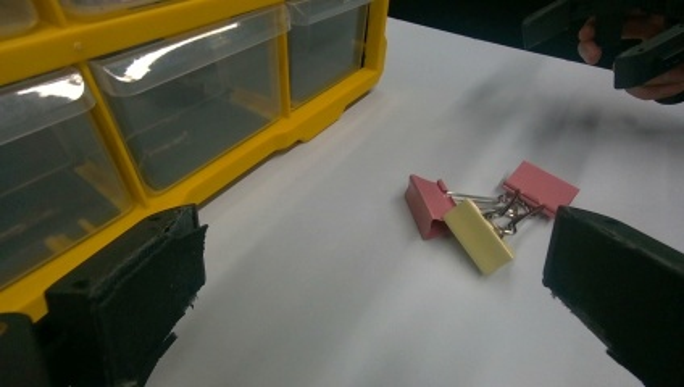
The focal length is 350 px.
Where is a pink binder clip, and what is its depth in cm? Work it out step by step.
Location: (431, 202)
Endpoints: (420, 178), (444, 233)
Apparent span = sqrt((444 - 420)^2 + (233 - 178)^2) = 60 px
Actual span ≈ 3.9 cm
Depth = focal length * actual span / apparent span = 350 * 3.9 / 60 = 22.8 cm
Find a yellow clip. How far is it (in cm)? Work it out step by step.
Location: (491, 252)
Endpoints: (457, 207), (499, 265)
Apparent span = sqrt((499 - 457)^2 + (265 - 207)^2) = 72 px
Actual span ≈ 4.0 cm
Depth = focal length * actual span / apparent span = 350 * 4.0 / 72 = 19.4 cm
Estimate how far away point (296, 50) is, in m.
0.251
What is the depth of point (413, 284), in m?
0.200
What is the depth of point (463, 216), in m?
0.203
